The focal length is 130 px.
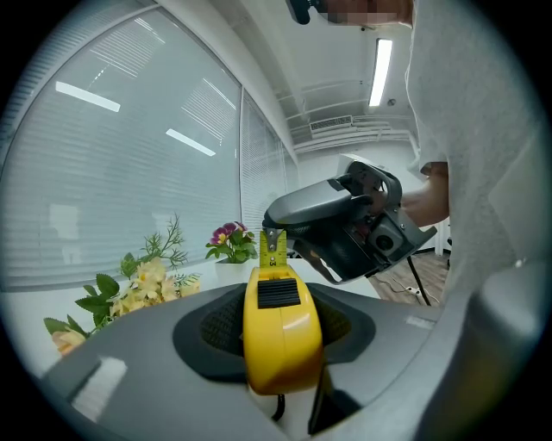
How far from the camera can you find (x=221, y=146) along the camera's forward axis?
0.706m

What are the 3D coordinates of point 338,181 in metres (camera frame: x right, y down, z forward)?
(0.064, -0.040, 0.122)

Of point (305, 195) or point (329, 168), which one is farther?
point (329, 168)

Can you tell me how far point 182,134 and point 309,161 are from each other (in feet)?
9.843

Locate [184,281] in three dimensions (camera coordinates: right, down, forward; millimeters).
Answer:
(-129, 86, 153)

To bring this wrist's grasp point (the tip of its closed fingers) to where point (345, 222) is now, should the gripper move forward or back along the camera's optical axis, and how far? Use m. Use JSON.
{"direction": "forward", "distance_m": 0.034}

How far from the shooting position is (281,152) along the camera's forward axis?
6.231ft

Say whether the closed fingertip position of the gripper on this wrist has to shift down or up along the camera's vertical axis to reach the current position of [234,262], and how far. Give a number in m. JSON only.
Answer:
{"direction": "down", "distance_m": 0.031}

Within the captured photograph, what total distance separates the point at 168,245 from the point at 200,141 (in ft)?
2.194

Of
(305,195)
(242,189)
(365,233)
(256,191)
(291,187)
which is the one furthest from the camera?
(291,187)

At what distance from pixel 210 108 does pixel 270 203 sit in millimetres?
922

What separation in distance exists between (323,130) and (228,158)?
8.080 ft

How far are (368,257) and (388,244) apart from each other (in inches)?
1.10

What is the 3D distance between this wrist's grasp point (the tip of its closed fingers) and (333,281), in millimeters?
60

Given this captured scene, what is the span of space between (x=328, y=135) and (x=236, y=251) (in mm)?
3064

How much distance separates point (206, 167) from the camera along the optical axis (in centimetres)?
60.7

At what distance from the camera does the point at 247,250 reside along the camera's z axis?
25.3 centimetres

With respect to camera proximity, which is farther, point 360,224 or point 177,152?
point 177,152

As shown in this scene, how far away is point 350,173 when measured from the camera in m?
0.127

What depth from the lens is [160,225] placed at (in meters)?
0.389

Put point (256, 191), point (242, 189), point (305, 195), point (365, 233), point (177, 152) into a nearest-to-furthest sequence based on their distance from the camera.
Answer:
point (305, 195) → point (365, 233) → point (177, 152) → point (242, 189) → point (256, 191)

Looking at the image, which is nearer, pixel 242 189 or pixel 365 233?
pixel 365 233

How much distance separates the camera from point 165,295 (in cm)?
10.3

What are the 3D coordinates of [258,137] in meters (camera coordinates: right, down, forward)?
(-0.174, -0.848, 1.192)

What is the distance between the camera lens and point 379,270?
4.84 inches

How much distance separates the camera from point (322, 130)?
2.268m

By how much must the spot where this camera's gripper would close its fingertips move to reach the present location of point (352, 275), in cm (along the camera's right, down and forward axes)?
(7.2, 0.4, 0.9)
